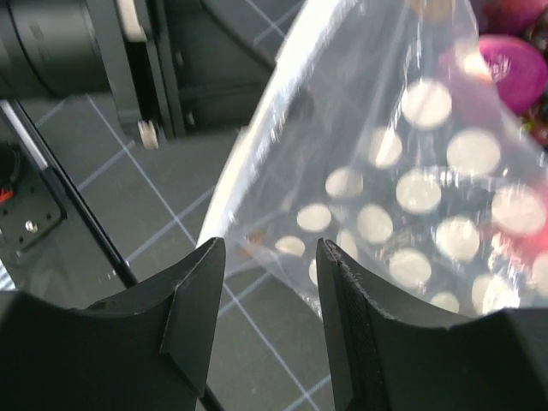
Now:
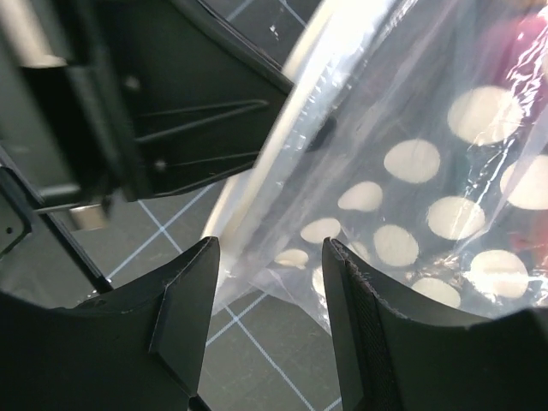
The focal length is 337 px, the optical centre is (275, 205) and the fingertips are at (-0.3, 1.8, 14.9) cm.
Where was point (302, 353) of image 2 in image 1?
[294, 332]
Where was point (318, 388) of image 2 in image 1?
[308, 367]
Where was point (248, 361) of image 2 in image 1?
[244, 340]
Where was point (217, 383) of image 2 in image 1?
[215, 359]
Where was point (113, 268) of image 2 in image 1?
[132, 251]
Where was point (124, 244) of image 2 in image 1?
[143, 231]
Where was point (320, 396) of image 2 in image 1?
[309, 374]
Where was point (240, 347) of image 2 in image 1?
[237, 326]
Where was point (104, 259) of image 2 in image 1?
[125, 245]
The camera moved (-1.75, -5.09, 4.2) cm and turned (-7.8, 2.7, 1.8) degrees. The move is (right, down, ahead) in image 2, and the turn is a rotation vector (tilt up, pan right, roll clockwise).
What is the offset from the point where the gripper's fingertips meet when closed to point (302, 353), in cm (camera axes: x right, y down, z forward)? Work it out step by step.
Same point in image 1: (294, 332)
Lens distortion: small
Without the rotation = (294, 332) rotated by (7.8, -2.7, -1.8) degrees = (281, 281)
Shift in y = 281 - 353 = -72 px
Pixels from centre = 281 - 205 = 76 px
Depth = (focal length · move down - pixels from centre · move ahead) / shift = (337 · (-5.09) - 76 · 4.2) / (-72) = (-1715.33 - 319.2) / (-72) = -2034.53 / (-72) = 28.3 cm
Right of the camera = (x - centre x) · depth / focal length = (302 - 275) · 28.3 / 337 = 2.3 cm
Down from the camera = (y - centre y) · depth / focal length = (353 - 205) · 28.3 / 337 = 12.4 cm
Offset = (right, down, depth) - fingertips = (2.3, 12.4, 28.3) - (-0.3, 1.8, 14.9) = (2.6, 10.6, 13.4) cm
Between the fingers? no
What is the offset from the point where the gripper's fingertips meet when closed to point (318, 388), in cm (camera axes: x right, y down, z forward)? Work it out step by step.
Same point in image 1: (308, 367)
Lens distortion: small
Without the rotation = (308, 367) rotated by (7.8, -2.7, -1.8) degrees = (295, 312)
Shift in y = 312 - 388 = -76 px
Pixels from centre = 312 - 205 = 107 px
Depth = (focal length · move down - pixels from centre · move ahead) / shift = (337 · (-5.09) - 107 · 4.2) / (-76) = (-1715.33 - 449.4) / (-76) = -2164.73 / (-76) = 28.5 cm
Right of the camera ≈ 3.7 cm
Down from the camera ≈ 15.6 cm
Offset = (right, down, depth) - fingertips = (3.7, 15.6, 28.5) - (-0.3, 1.8, 14.9) = (4.0, 13.8, 13.6) cm
Between the fingers? no
